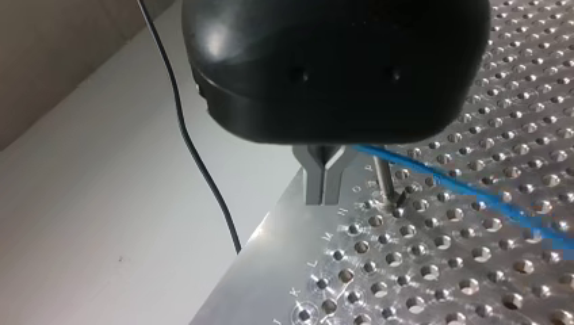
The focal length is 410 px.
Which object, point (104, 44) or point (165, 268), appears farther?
point (104, 44)

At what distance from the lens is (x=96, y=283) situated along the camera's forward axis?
1.243 metres

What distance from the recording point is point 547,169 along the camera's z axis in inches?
9.42

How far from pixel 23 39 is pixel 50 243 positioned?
1.151 metres

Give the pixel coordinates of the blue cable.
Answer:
[467,190]

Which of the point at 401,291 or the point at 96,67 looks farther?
the point at 96,67

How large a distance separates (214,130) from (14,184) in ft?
3.103

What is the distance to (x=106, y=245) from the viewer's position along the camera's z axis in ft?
4.389

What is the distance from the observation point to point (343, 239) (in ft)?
0.820

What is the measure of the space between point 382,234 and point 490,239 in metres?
0.057

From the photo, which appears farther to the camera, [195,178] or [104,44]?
[104,44]

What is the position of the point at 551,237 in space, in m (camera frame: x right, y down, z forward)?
(0.133, 0.032, 0.212)

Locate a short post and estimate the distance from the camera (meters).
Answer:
(385,178), 0.243 meters

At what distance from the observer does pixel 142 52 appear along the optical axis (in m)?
2.303

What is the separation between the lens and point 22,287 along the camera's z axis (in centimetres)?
133.4

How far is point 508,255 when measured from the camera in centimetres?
21.3

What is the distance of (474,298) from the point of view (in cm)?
20.4

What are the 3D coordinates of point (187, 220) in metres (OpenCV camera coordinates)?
(-0.329, 0.141, 1.298)

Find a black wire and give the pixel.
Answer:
(191, 146)

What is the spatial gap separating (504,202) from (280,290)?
0.136 metres
